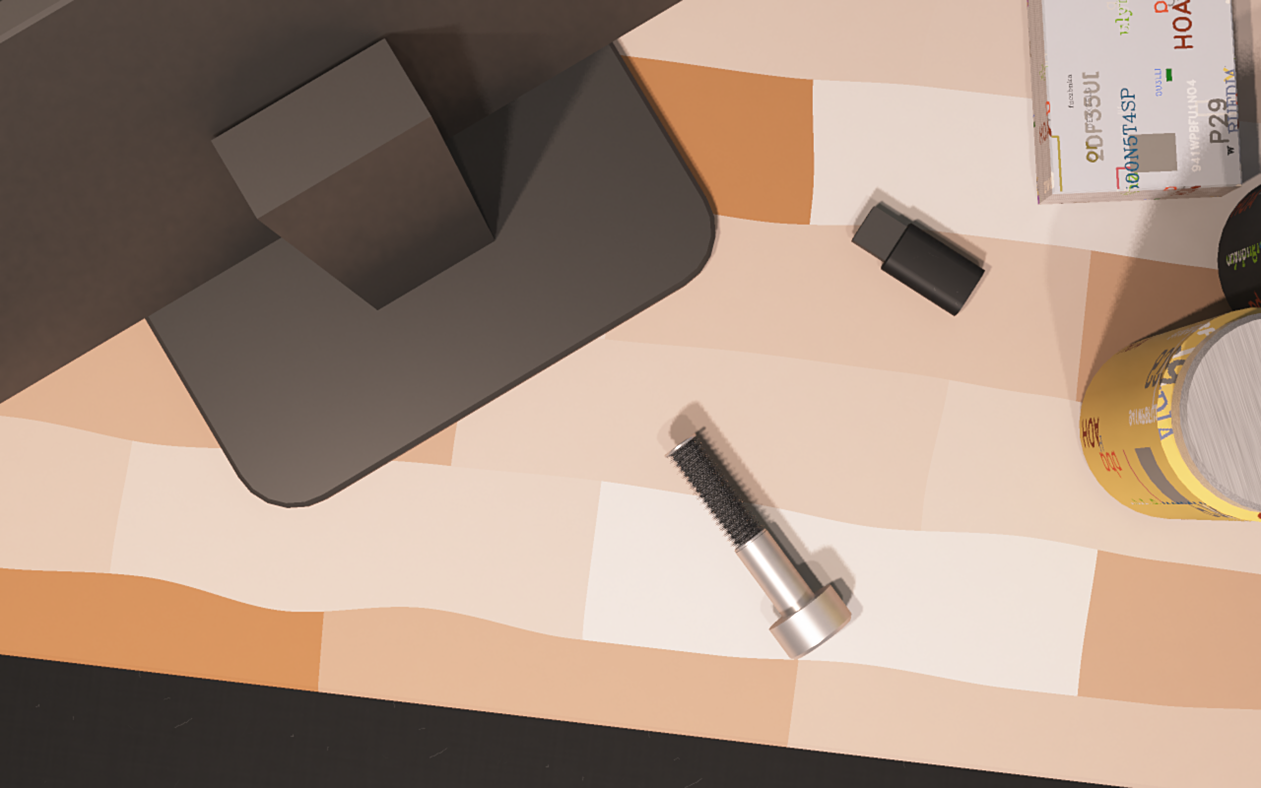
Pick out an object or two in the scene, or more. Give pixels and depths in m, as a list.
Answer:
- plug (919, 260): 0.828 m

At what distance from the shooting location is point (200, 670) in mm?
833

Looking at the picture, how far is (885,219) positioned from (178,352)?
0.950ft

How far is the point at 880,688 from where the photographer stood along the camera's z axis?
2.733 feet

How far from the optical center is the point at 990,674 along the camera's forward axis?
32.80 inches

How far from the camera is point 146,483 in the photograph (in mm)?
837

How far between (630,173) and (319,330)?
14.0cm

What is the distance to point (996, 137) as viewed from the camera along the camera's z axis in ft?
2.771

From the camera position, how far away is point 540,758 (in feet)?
5.150

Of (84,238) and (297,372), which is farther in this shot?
(297,372)

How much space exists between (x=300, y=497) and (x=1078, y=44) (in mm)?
358

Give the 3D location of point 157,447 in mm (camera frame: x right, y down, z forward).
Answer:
(-192, 22, 838)

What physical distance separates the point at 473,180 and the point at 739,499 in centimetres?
16.8

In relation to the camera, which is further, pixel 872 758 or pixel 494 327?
pixel 872 758

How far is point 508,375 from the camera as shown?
0.829 m

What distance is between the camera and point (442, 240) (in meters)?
0.762

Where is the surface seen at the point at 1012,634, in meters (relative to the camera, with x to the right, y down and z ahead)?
(0.154, 0.097, 0.834)
